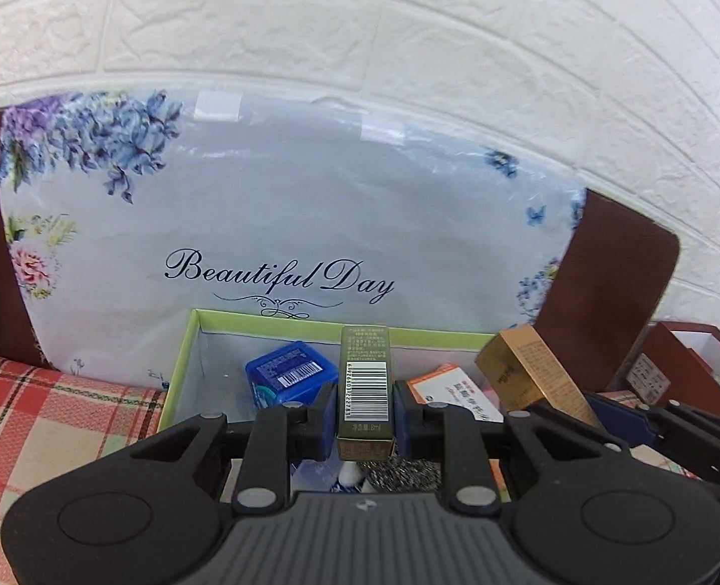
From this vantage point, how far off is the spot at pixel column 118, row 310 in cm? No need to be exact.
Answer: ~26 cm
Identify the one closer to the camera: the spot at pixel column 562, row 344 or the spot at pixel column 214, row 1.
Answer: the spot at pixel column 214, row 1
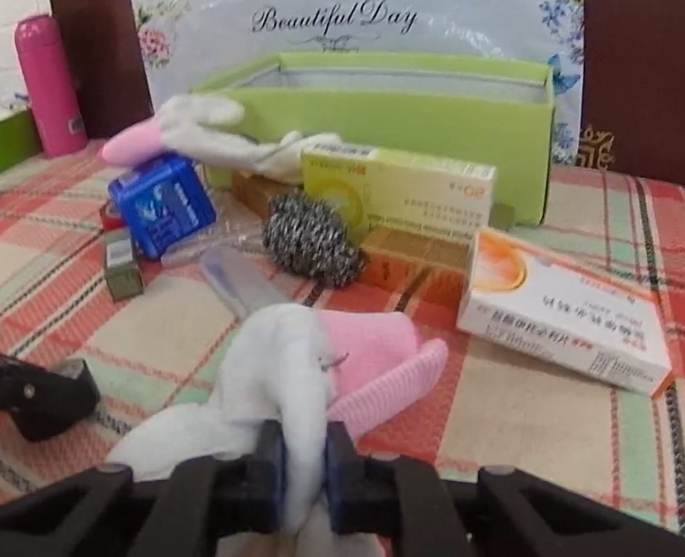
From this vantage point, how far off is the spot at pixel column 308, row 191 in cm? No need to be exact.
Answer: ~33 cm
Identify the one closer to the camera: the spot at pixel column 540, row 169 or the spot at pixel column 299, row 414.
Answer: the spot at pixel column 299, row 414
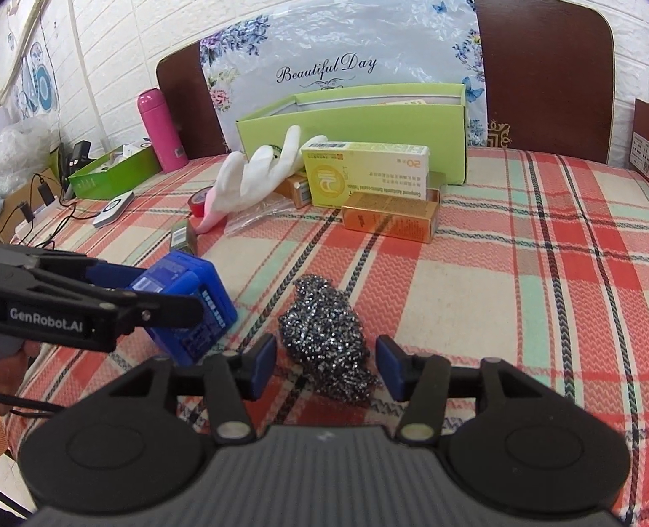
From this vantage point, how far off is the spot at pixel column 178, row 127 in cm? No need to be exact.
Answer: ~61 cm
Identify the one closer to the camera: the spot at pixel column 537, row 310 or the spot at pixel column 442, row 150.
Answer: the spot at pixel column 537, row 310
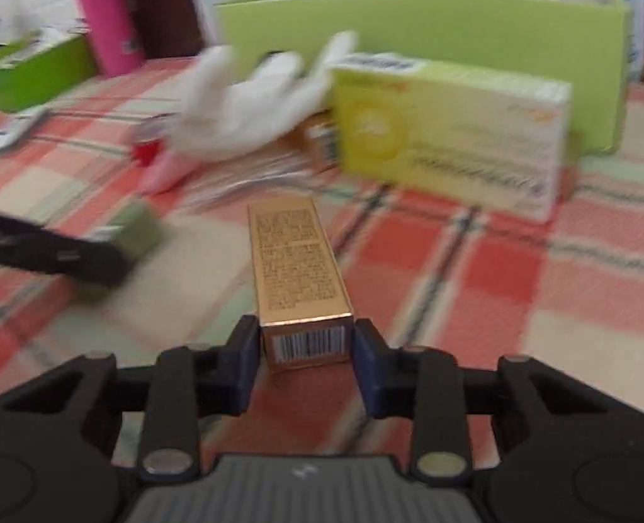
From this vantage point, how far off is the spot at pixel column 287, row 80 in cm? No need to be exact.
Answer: ~25 cm
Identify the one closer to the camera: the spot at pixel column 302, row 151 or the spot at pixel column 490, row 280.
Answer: the spot at pixel column 490, row 280
